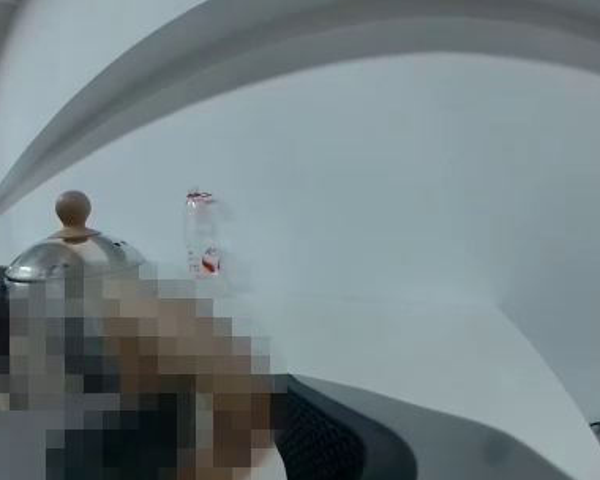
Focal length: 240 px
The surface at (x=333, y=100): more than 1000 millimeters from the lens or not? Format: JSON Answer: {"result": false}
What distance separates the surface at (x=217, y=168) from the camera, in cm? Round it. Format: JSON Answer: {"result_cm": 62}
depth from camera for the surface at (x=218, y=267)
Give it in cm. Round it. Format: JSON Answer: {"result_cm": 67}
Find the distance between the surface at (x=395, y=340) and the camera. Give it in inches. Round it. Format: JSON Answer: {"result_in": 21}
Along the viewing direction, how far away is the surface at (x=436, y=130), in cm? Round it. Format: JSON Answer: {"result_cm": 48}
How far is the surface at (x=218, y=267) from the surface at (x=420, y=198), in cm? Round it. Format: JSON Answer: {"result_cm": 55}
